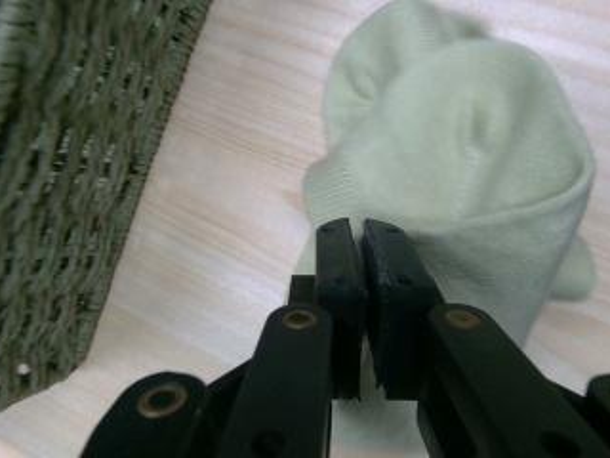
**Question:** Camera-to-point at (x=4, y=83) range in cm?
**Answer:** Estimated at 9.7cm.

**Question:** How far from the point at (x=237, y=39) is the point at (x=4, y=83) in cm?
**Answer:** Best guess: 8.0cm.

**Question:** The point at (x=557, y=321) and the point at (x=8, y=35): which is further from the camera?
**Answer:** I'd go with the point at (x=557, y=321).

